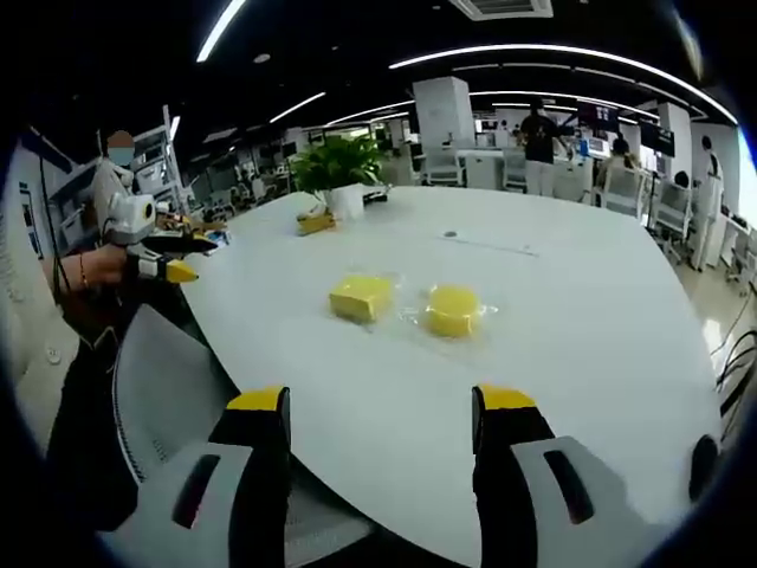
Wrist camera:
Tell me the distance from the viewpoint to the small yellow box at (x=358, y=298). 39.5 cm.
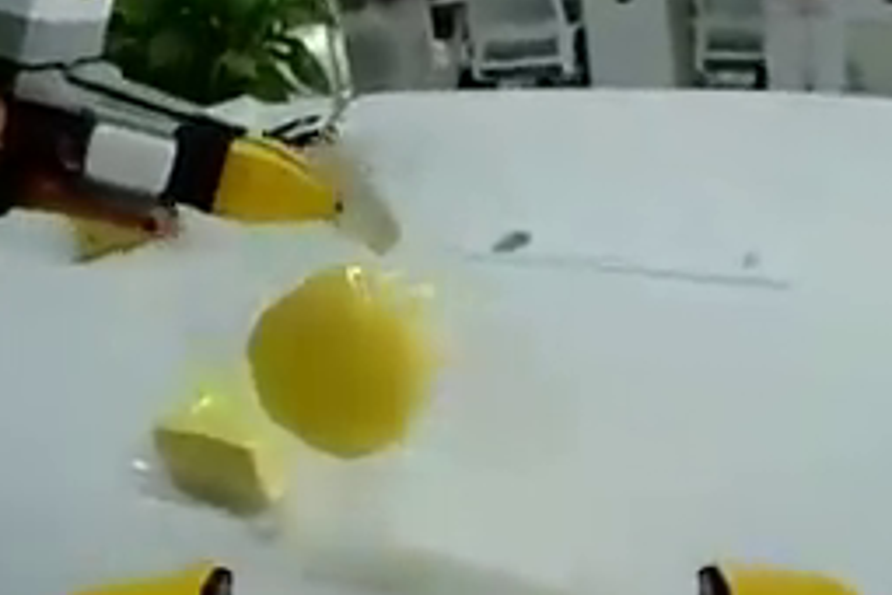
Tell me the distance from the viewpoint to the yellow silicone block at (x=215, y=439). 38.2 cm.
